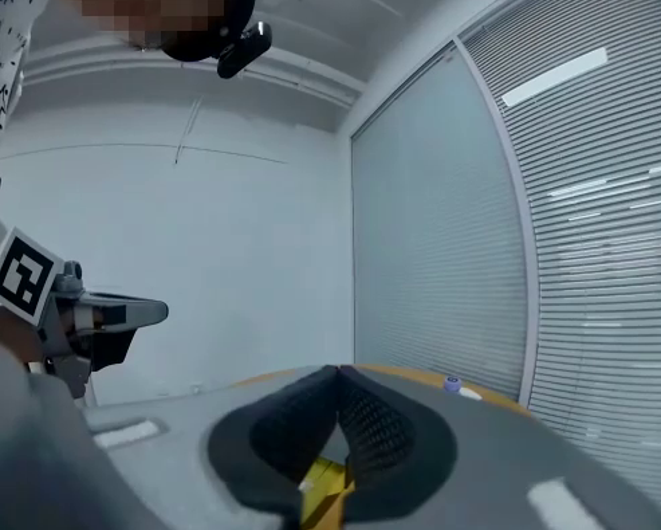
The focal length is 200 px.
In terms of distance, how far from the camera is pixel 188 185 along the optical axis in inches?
51.60

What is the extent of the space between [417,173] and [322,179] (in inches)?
40.94

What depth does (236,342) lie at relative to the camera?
4.355ft

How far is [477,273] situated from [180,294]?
5.593ft

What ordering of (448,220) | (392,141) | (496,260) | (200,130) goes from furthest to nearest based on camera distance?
1. (200,130)
2. (392,141)
3. (448,220)
4. (496,260)

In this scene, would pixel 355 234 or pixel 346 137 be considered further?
pixel 346 137

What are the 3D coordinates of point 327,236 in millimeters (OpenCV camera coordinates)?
(-24, -247, 1758)

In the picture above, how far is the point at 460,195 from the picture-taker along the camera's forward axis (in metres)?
0.765

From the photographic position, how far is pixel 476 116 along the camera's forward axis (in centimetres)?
65.7

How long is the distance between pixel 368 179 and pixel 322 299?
101.2cm

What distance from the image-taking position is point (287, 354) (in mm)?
1467

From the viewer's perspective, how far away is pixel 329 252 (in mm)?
1743

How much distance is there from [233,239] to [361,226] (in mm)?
944

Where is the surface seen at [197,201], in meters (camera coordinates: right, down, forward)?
(-0.991, -0.469, 1.333)

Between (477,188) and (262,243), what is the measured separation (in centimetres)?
140.2

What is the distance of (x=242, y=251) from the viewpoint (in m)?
1.437

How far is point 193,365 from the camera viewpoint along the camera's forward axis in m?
1.176

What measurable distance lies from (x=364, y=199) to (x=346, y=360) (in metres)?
1.216

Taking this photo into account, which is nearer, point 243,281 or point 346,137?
point 243,281

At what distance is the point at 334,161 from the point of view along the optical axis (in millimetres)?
1892

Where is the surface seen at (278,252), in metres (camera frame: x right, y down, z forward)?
(-0.408, -0.094, 1.554)

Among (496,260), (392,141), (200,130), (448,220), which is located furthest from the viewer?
(200,130)

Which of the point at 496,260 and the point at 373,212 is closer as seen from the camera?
the point at 496,260
